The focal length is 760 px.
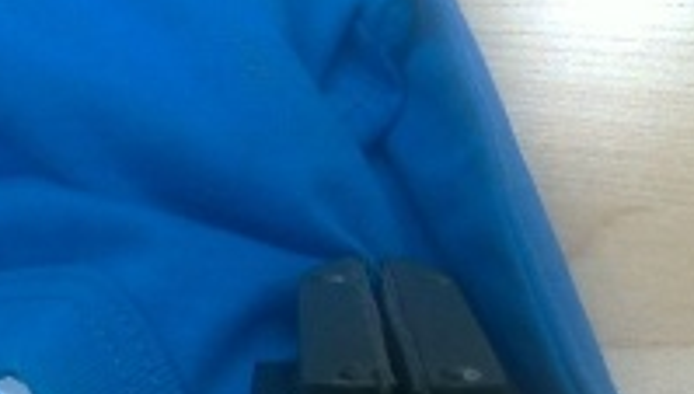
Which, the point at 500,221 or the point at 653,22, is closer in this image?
the point at 500,221

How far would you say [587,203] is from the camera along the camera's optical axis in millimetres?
130

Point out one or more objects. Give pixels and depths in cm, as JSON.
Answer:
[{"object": "shirt", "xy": [5, 120], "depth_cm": 13.0}]

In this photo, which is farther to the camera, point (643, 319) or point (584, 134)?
point (584, 134)

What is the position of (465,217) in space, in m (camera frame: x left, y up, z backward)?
(-0.016, -0.003, -0.107)

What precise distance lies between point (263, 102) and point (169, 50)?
0.025 meters

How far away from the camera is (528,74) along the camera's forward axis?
0.491 ft

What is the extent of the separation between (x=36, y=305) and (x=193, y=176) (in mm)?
32

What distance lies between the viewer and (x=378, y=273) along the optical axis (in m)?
0.102

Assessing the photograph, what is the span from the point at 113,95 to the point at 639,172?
91mm

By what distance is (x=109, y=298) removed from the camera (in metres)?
0.103

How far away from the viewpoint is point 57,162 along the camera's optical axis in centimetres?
12.6

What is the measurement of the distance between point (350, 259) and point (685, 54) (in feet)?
0.277

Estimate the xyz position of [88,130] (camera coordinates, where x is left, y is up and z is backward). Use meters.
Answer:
(0.043, 0.011, -0.127)

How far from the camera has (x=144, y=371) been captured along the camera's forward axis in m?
0.094

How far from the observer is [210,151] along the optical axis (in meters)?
0.122

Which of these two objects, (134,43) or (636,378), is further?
(134,43)

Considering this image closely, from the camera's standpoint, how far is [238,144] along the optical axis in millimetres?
123
